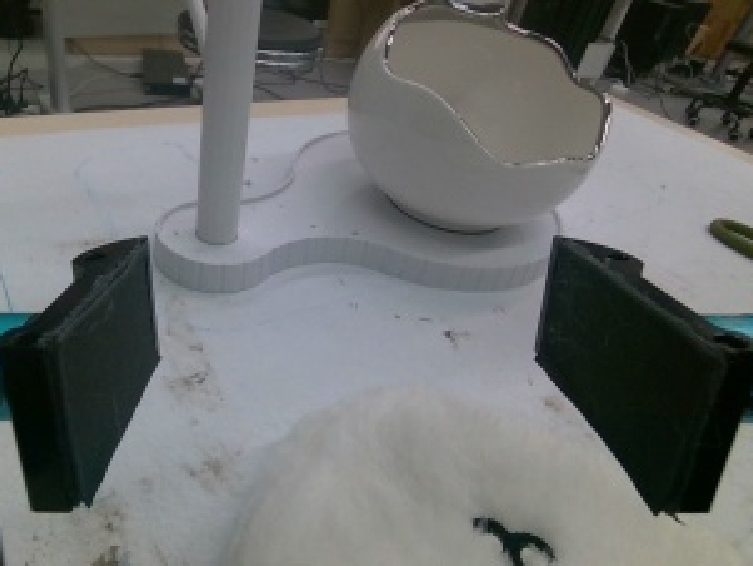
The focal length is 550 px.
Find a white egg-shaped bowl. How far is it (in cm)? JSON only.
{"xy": [504, 121], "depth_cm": 33.4}
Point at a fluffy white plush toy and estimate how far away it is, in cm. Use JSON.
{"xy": [416, 482], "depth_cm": 18.3}
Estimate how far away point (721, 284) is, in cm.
33.2
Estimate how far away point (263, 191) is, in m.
0.311
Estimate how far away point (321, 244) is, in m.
0.275
